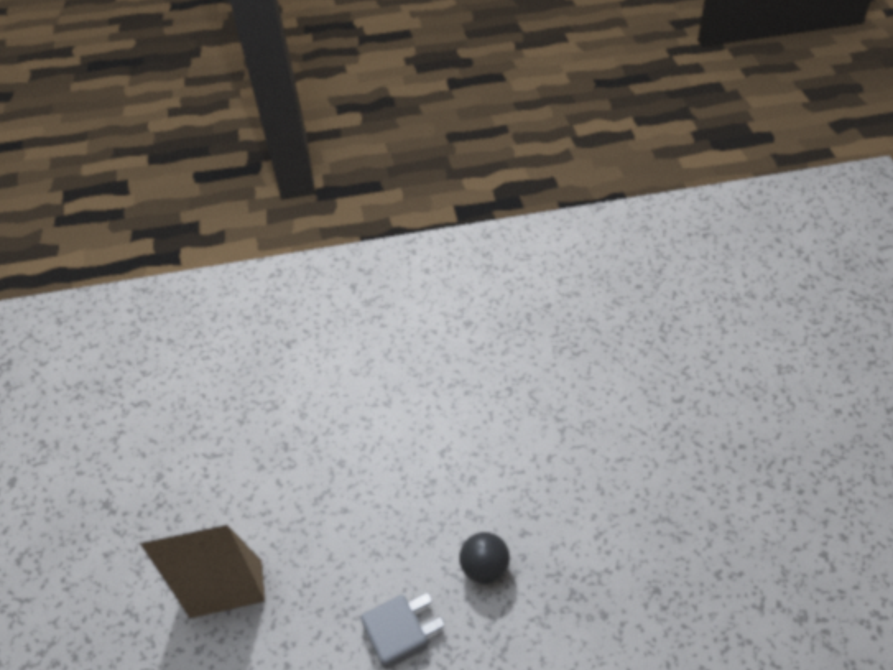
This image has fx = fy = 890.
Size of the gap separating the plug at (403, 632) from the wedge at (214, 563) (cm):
7.9
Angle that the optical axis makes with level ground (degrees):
48
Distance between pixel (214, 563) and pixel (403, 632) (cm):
14.4
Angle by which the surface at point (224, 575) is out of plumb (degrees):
0
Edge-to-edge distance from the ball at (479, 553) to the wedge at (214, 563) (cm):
15.1
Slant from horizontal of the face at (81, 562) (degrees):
0
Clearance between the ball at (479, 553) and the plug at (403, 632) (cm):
3.1
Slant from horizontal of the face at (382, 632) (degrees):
1
